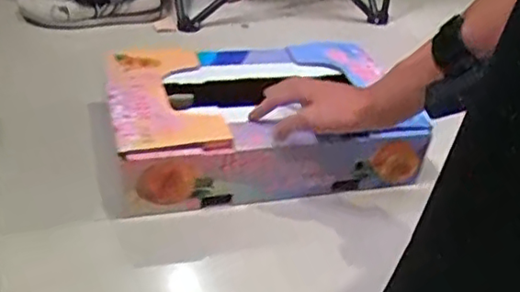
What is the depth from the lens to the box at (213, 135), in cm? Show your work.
Edge pixels: (117, 152), (428, 117)
Real span parallel to the image plane ~ 43.1 cm
Span in pixels = sqrt((428 - 117)**2 + (152 - 117)**2) = 313 px
Focal length ~ 610 px
Distance from the camera = focal length * real span / span in pixels = 610 * 43.1 / 313 = 84.0 cm
